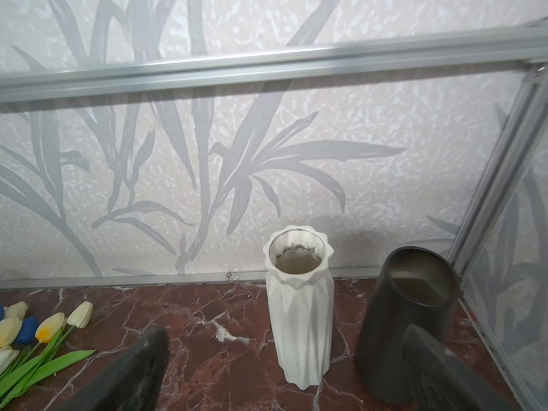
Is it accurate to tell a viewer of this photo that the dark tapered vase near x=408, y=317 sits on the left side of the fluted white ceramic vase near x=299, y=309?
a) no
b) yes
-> a
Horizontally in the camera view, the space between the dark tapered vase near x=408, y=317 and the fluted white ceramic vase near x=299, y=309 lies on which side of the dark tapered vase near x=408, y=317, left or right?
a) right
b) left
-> b
